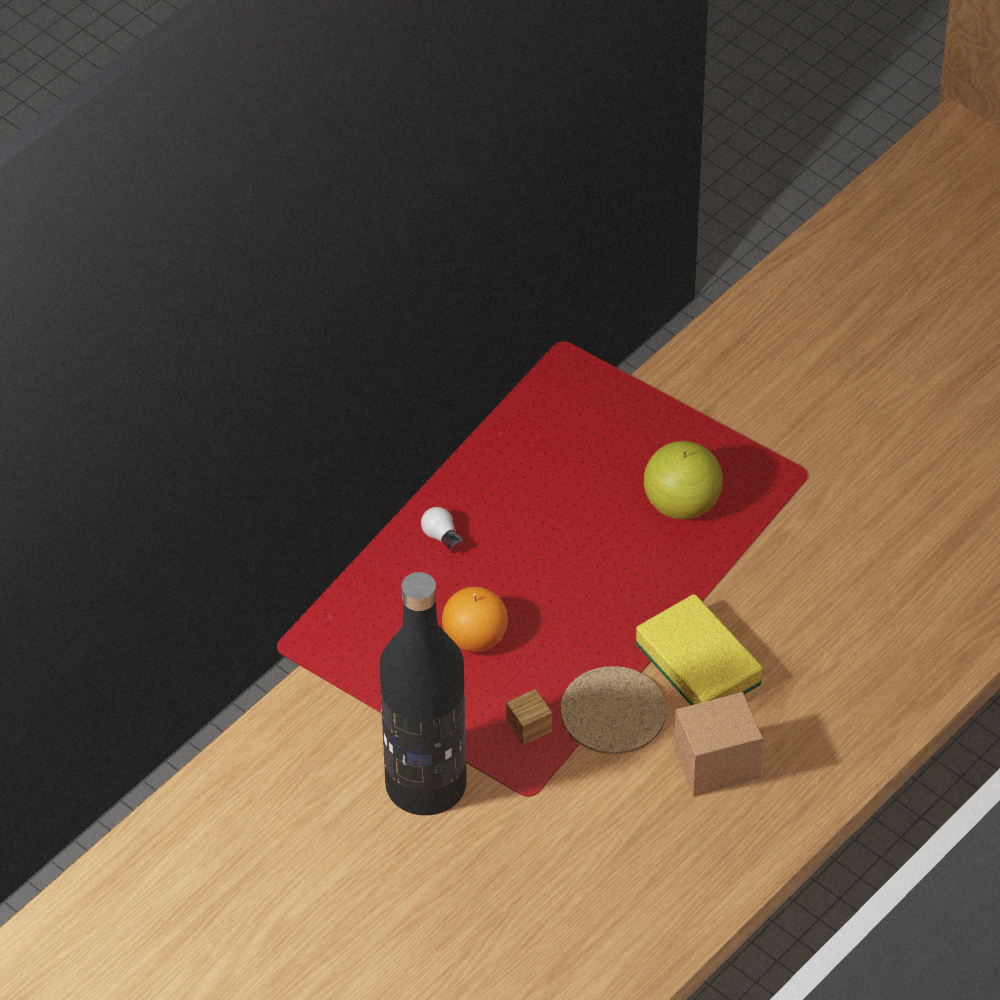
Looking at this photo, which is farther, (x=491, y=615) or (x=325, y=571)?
(x=325, y=571)

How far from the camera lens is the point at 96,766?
4.486 metres

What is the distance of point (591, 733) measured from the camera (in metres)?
3.878

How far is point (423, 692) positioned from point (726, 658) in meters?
0.359

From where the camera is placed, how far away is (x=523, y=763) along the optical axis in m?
3.862

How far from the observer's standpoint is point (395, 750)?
3764mm

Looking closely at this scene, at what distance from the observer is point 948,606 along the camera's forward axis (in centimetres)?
397.6

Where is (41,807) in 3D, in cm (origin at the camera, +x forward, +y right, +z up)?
(444.0, -49.3, -33.1)

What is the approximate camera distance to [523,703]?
386.6cm

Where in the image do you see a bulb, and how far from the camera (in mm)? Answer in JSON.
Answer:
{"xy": [441, 528], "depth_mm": 4006}

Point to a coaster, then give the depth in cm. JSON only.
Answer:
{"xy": [613, 710], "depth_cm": 389.5}

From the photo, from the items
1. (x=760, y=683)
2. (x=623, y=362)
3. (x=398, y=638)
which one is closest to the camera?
(x=398, y=638)

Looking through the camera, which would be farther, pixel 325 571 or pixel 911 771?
pixel 325 571

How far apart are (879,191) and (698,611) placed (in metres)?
0.609

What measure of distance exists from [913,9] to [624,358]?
2.319 ft

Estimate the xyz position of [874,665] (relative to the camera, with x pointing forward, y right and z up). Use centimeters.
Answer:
(393.3, 35.7, -15.8)

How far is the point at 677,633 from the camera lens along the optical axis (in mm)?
3921

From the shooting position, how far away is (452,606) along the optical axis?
3914mm

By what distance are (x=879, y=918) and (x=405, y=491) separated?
1.395 m
